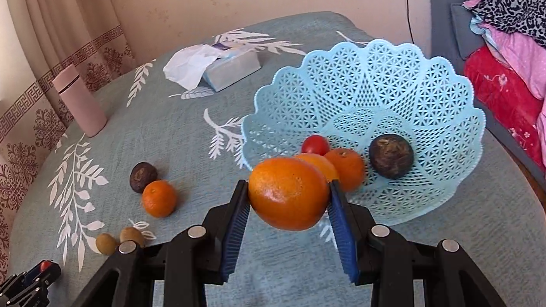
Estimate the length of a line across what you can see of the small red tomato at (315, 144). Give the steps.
Physical span ≈ 2.6 cm
Endpoints: (302, 143), (330, 146)
Span in pixels = √((330 - 302)² + (146 - 143)²) = 28 px
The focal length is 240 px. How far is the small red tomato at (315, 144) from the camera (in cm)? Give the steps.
Depth = focal length × physical span / span in pixels = 240 × 2.6 / 28 = 22.3 cm
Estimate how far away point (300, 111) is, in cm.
26.7
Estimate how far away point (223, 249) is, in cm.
7.2
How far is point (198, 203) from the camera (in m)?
0.225
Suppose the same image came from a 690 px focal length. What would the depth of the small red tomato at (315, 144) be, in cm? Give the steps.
Depth = focal length × physical span / span in pixels = 690 × 2.6 / 28 = 64.1 cm
